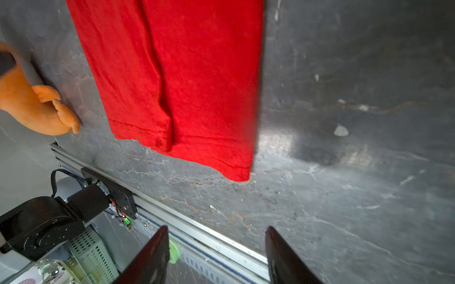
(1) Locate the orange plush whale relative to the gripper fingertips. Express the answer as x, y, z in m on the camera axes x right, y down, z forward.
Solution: [-0.329, -0.106, 0.205]
